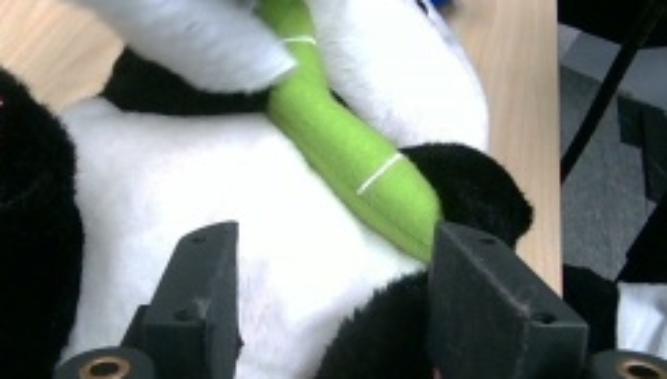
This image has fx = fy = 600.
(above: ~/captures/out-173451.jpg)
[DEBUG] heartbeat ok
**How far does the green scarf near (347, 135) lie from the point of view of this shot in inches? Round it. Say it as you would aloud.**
five inches

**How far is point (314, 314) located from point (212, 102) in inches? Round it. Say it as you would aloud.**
two inches

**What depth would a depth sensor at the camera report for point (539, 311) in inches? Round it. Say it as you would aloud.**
three inches

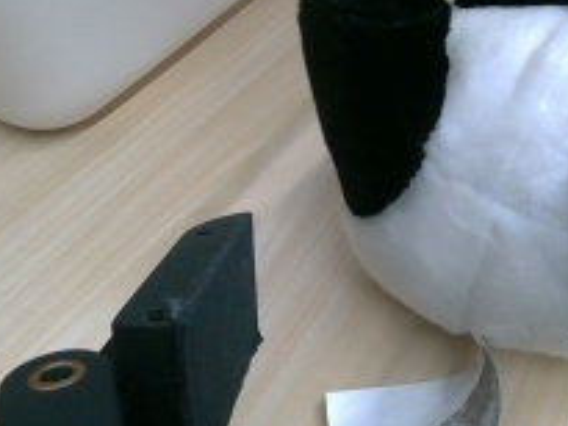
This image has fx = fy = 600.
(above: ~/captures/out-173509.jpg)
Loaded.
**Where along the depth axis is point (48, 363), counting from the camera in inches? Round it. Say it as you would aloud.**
three inches

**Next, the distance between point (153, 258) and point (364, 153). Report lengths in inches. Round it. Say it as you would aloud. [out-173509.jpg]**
four inches

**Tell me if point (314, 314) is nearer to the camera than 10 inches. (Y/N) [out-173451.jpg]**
Y

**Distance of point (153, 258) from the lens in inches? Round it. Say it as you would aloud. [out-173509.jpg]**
ten inches

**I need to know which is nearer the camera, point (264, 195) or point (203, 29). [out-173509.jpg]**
point (264, 195)

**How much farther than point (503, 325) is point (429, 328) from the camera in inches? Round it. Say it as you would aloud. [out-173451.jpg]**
one inch

